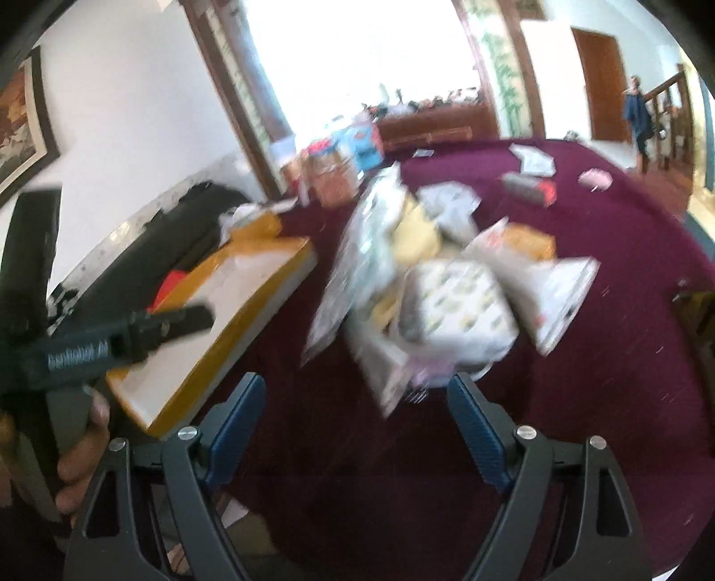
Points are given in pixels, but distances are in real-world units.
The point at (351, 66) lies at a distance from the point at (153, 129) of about 1.240 meters.
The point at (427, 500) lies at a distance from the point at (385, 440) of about 0.052 meters.
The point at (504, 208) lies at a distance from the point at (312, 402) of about 0.345 meters.
